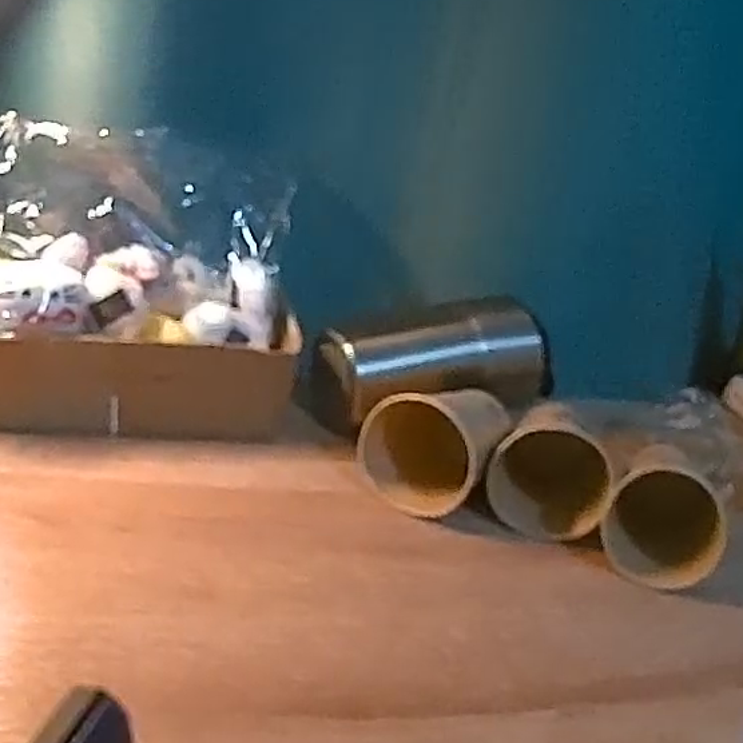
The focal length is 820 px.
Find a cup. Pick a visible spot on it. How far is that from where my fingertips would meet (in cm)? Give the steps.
Where the fingertips would meet: pixel (432, 701), depth ≈ 13.1 cm
Cup: pixel (426, 452), depth ≈ 50.8 cm
Forward = object depth - fingertip depth = 50.8 - 13.1 = 37.7 cm
Right of the fingertips ≈ -0.4 cm
Down from the fingertips ≈ -5.6 cm
Distance = √(forward² + right² + down²) = √(37.7² + (-0.4)² + (-5.6)²) = 38.1 cm
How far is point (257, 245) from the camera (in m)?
0.555
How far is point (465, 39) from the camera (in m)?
0.525
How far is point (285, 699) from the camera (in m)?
0.334
